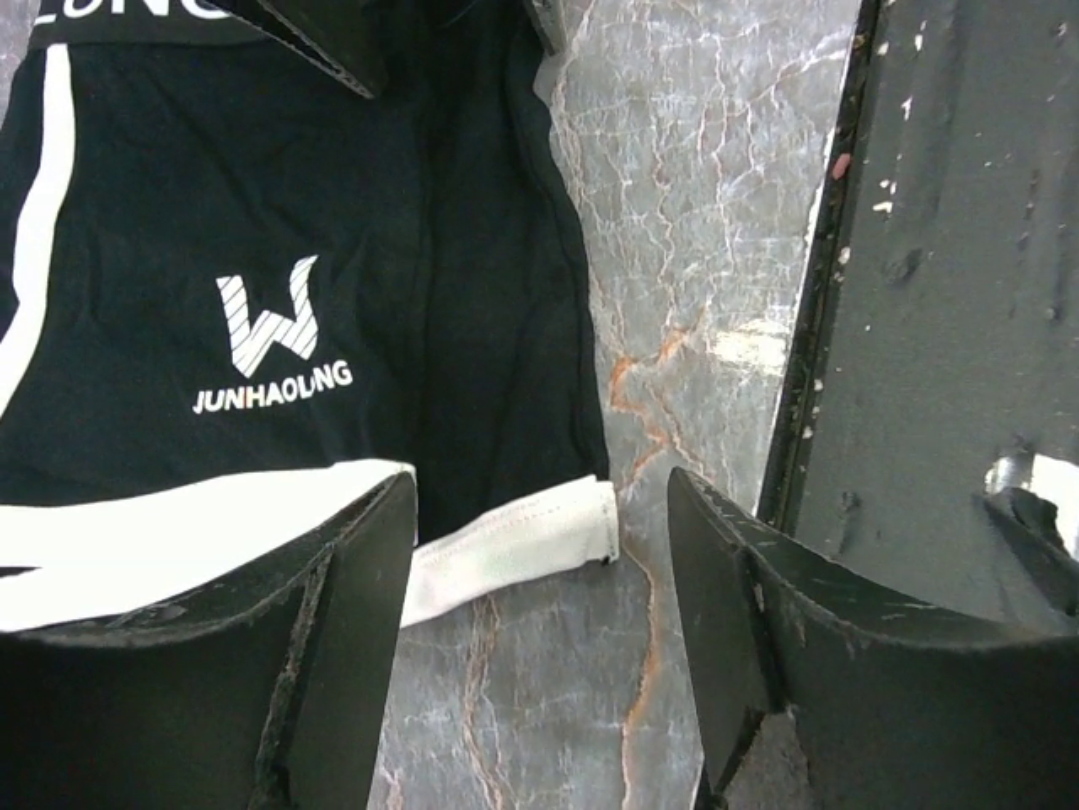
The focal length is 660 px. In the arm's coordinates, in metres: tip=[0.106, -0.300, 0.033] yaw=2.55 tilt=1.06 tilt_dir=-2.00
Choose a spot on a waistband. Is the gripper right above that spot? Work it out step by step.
Waistband: pixel (166, 26)
Where the gripper would land: (558, 492)
Offset right in the image ≈ -0.118 m
Offset up in the image ≈ 0.142 m
Image right, in the arm's axes = (cos(yaw), sin(yaw)) = (cos(2.55), sin(2.55)) = (-0.830, 0.558)
Image up, in the arm's axes = (-sin(yaw), cos(yaw)) = (-0.558, -0.830)
Move = offset right × image right + offset up × image up = -0.118 × (-0.830, 0.558) + 0.142 × (-0.558, -0.830) = (0.019, -0.184) m
New position = tip + move = (0.106, -0.300) + (0.019, -0.184) = (0.125, -0.484) m
Length of the move = √(0.019² + (-0.184)²) = 0.185 m
Lined up (within 0.02 m)? 0.185 ≥ 0.02, so no
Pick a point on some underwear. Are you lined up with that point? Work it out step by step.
Underwear: pixel (290, 291)
Where the gripper would land: (558, 492)
Offset right in the image ≈ -0.073 m
Offset up in the image ≈ 0.055 m
Image right, in the arm's axes = (cos(yaw), sin(yaw)) = (cos(2.55), sin(2.55)) = (-0.830, 0.558)
Image up, in the arm's axes = (-sin(yaw), cos(yaw)) = (-0.558, -0.830)
Move = offset right × image right + offset up × image up = -0.073 × (-0.830, 0.558) + 0.055 × (-0.558, -0.830) = (0.030, -0.086) m
New position = tip + move = (0.106, -0.300) + (0.030, -0.086) = (0.136, -0.386) m
Length of the move = √(0.030² + (-0.086)²) = 0.091 m
Lined up (within 0.02 m)? 0.091 ≥ 0.02, so no
